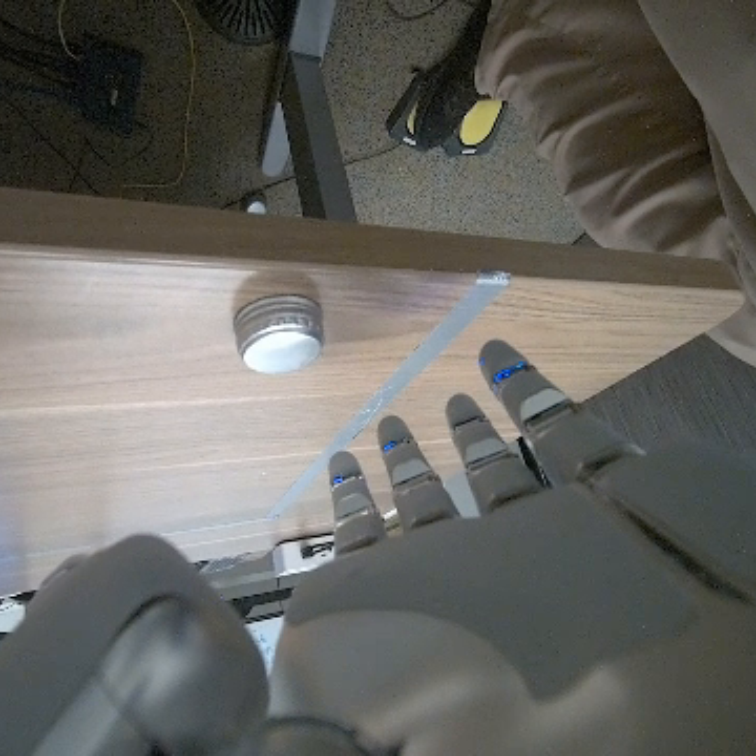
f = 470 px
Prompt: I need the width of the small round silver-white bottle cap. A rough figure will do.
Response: 4 cm

